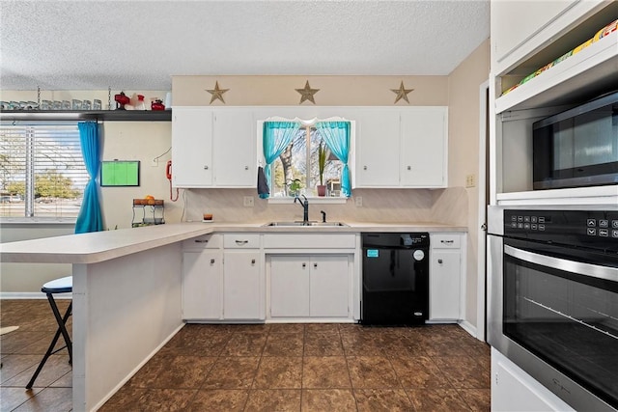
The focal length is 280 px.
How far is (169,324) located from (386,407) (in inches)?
71.6

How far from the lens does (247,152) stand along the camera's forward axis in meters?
2.96

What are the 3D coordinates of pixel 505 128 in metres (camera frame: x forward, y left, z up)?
(1.14, -0.80, 0.32)

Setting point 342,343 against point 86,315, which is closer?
point 86,315

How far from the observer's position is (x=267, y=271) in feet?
8.65

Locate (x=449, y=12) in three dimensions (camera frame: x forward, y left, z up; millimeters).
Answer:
(2037, -1028, 1420)

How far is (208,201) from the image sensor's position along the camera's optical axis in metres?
3.26

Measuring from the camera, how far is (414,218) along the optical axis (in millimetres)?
3262

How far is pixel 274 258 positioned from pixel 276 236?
21 centimetres

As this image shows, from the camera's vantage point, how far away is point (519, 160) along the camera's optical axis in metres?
1.12

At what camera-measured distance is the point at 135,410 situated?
5.07 ft

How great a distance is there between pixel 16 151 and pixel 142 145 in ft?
5.30

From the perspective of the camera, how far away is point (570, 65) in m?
0.83

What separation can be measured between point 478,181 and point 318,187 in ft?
5.26

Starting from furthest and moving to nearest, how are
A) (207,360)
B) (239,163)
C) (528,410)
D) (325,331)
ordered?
(239,163), (325,331), (207,360), (528,410)

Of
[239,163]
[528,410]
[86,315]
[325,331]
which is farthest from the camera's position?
[239,163]

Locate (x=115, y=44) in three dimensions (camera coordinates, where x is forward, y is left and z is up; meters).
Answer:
(2.48, 1.72, 1.43)

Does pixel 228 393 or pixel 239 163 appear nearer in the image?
pixel 228 393

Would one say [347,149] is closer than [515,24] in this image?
No

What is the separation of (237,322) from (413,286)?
169 centimetres

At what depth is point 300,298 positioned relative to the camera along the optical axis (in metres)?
2.63

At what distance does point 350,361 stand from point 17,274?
406 centimetres

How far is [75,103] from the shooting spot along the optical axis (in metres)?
3.30
